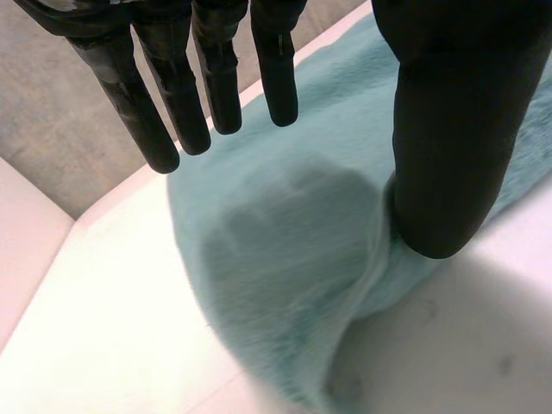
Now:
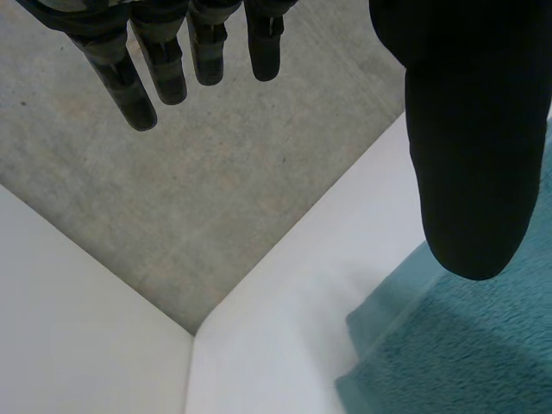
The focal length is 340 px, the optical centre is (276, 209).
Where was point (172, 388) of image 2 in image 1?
[32, 259]
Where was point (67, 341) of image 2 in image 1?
out of view
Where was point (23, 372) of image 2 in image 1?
out of view
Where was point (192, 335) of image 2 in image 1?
[74, 220]
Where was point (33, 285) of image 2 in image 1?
out of view
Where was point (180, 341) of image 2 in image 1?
[57, 221]
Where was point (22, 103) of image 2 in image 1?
out of view
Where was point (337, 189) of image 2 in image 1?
[248, 92]
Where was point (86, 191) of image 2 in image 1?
out of view
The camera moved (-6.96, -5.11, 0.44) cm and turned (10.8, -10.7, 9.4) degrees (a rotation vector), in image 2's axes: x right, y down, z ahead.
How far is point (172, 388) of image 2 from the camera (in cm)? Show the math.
Same point in image 1: (32, 259)
Lens distortion: small
Without the rotation = (32, 259) rotated by (-10.8, 10.7, -9.4) degrees = (123, 351)
Shift in x = 123 − 172 = -49 px
Pixels from centre = 123 − 276 = -153 px
Depth = (focal length × move right − pixels from centre × move ahead) ÷ shift = (340 × (-6.96) − (-153) × 0.44) ÷ (-49) = (-2366.4 − (-67.32)) ÷ (-49) = -2299.08 ÷ (-49) = 46.9 cm
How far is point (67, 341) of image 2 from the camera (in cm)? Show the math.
Same point in image 1: out of view, so can't triangulate
Depth by eye ≈ 39.1 cm
